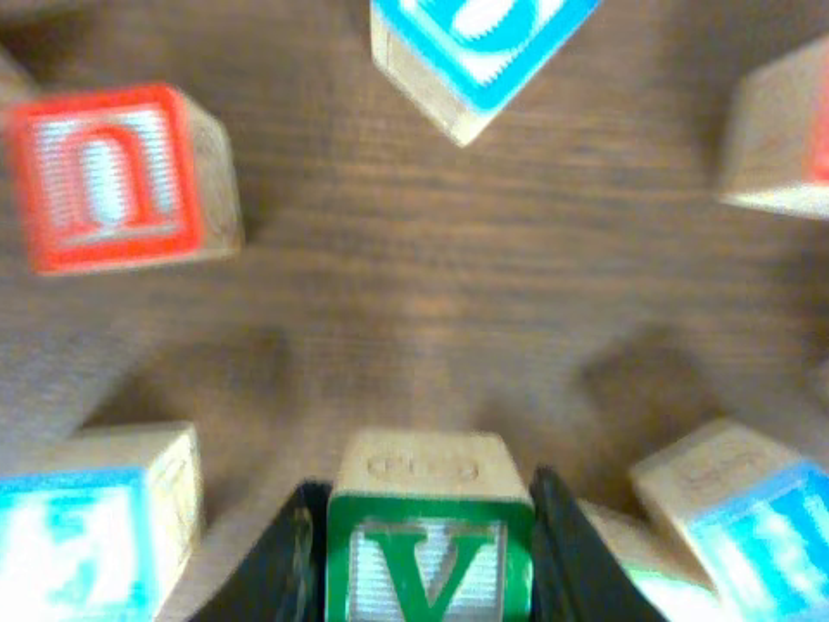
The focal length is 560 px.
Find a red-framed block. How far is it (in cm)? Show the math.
Pixel: (121, 152)
Edge pixels: (112, 93), (137, 267)
Span in pixels = sqrt((137 - 112)^2 + (267 - 93)^2) = 176 px
Real span ≈ 3.1 cm
Depth = focal length * real span / span in pixels = 560 * 3.1 / 176 = 9.9 cm
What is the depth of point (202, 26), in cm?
12.9
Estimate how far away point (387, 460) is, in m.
0.09
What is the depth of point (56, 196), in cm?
10.1
